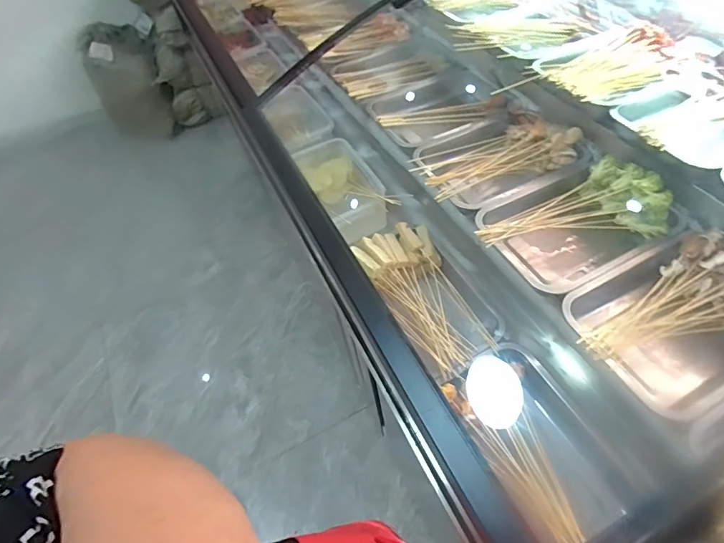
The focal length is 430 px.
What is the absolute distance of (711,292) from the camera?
55.9 cm

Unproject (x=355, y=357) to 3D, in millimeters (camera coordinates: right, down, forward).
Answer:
(-19, 306, 1527)

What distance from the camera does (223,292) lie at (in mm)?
1776

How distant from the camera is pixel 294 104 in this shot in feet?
3.575

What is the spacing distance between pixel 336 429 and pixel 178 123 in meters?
2.058

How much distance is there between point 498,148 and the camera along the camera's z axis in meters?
0.836

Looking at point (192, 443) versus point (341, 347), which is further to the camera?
point (341, 347)

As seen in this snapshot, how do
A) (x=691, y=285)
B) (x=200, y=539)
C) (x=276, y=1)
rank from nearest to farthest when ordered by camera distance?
(x=200, y=539) < (x=691, y=285) < (x=276, y=1)

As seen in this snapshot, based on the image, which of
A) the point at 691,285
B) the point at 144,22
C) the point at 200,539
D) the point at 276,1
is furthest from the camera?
the point at 144,22

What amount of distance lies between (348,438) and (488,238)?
0.919 m

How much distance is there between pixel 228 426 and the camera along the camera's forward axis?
142.9cm

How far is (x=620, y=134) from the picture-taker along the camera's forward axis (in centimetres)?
69.1

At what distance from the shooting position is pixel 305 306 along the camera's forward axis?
1.713 metres

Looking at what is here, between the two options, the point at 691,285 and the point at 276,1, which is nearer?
the point at 691,285

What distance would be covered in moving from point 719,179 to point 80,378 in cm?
188.3

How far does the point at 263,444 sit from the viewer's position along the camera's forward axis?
1387 millimetres

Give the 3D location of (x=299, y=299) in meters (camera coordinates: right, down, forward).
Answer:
(-0.244, 0.114, 1.740)

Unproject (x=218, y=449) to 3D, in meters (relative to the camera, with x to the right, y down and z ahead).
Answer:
(-0.439, 0.553, 1.374)

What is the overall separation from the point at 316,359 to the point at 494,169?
1.046m

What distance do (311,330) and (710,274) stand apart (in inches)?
50.93

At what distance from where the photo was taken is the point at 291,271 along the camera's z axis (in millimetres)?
1805

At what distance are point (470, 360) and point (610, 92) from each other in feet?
1.695

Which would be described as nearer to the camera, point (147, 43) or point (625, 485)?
point (625, 485)
